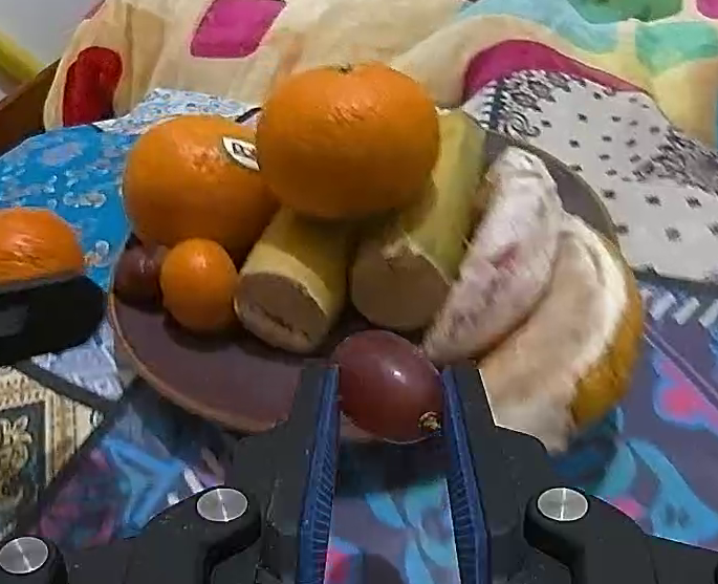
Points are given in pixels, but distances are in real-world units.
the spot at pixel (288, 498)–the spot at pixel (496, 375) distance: 9.1 cm
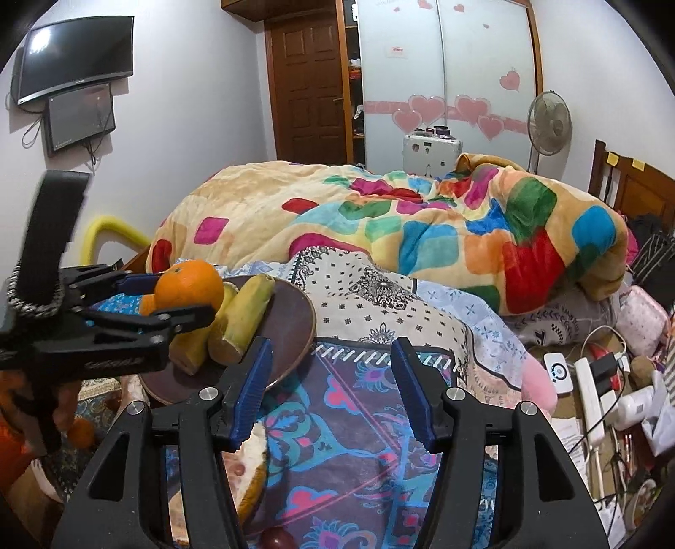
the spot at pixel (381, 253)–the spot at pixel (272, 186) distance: 47.5 cm
